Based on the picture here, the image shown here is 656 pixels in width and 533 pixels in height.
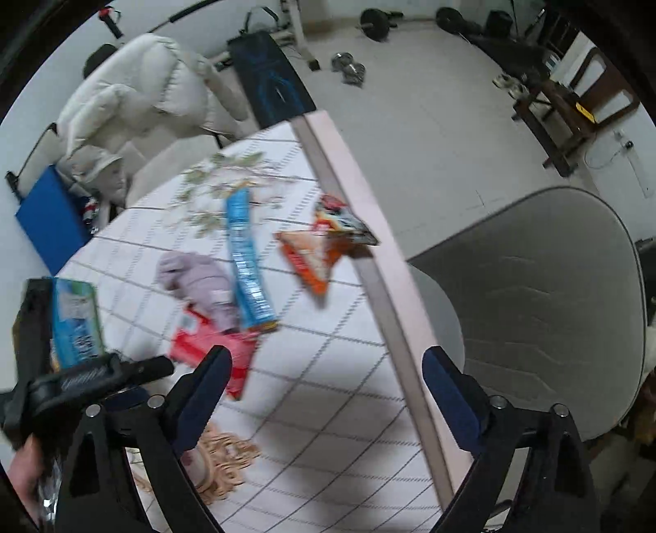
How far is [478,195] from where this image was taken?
99.3 cm

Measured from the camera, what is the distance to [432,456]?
0.23 m

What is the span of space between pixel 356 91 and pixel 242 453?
5.042ft

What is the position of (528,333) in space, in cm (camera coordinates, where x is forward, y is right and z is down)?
(29.4, 31.8, 8.7)

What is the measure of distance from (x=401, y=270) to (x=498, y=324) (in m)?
0.26

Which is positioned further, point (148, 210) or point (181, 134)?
point (181, 134)

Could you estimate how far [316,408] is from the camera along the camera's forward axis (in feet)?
0.82

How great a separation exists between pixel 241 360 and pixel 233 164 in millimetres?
243

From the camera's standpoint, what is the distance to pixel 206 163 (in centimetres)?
29.8

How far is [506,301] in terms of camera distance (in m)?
0.33

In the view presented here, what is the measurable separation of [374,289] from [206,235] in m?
0.21

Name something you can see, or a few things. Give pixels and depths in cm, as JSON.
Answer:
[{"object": "tabletop", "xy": [328, 369], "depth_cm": 25.4}]

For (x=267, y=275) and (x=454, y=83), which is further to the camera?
(x=454, y=83)

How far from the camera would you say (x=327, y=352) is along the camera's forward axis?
25.6 centimetres

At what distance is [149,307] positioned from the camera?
279mm

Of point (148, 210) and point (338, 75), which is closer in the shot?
point (148, 210)

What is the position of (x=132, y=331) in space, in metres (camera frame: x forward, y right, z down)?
(0.277, -0.275, 0.077)

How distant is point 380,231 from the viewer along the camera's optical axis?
0.27 metres
